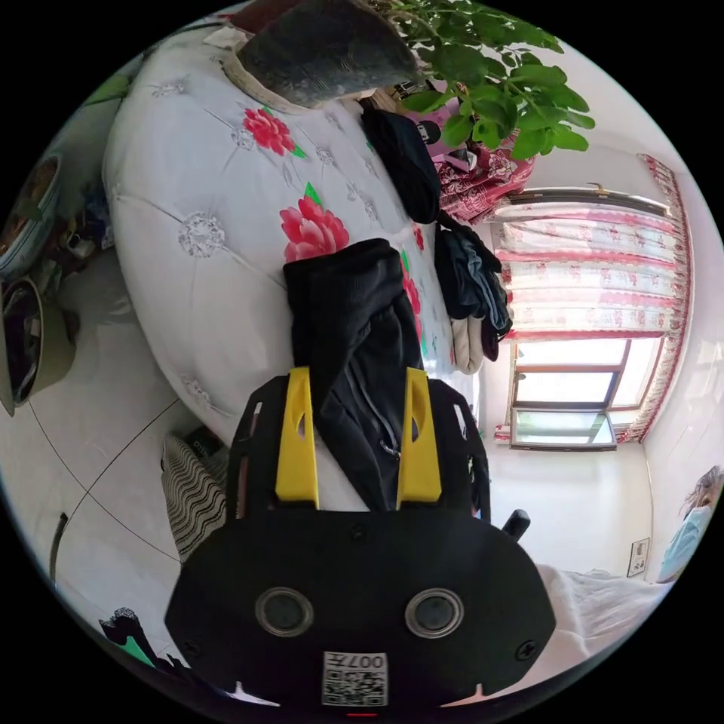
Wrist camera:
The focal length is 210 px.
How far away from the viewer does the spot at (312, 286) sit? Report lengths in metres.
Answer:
0.127
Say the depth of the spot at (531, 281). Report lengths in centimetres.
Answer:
120.1
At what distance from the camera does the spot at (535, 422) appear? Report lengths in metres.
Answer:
1.835
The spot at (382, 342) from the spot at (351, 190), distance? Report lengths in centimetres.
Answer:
21.2
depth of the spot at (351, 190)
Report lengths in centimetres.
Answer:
21.8
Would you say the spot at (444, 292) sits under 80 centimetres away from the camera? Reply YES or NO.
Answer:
YES
